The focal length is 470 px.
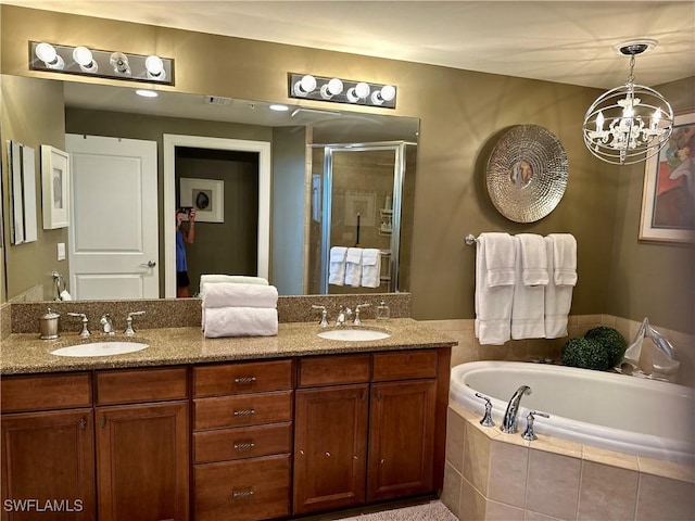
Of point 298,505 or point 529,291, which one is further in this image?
point 529,291

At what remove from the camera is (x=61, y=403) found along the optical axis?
1829 millimetres

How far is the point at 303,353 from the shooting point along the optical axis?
2.11m

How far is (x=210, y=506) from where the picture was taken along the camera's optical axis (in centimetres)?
207

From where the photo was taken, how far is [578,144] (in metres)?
3.13

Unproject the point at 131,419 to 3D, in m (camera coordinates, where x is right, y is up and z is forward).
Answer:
(-0.89, -0.65, 1.92)

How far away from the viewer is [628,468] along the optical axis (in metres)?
1.89

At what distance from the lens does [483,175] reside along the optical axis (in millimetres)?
2924

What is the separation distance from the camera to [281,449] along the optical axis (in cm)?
215

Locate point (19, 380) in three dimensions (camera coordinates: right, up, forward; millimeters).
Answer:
(-1245, -455, 1773)

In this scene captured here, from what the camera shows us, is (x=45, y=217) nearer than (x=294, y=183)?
Yes

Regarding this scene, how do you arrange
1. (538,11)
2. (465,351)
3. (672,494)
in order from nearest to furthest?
(672,494), (538,11), (465,351)

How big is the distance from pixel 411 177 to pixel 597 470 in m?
1.74

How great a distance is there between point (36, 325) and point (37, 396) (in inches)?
21.7

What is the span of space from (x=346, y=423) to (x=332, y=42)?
76.0 inches

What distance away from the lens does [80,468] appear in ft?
6.16

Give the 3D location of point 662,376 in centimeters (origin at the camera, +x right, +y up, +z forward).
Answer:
(175, -64, 259)

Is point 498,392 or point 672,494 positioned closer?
point 672,494

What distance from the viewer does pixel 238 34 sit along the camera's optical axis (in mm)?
2350

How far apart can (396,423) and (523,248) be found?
1.35 meters

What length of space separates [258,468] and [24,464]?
92 cm

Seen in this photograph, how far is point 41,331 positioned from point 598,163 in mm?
3426

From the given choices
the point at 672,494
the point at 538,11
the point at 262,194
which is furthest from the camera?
the point at 262,194
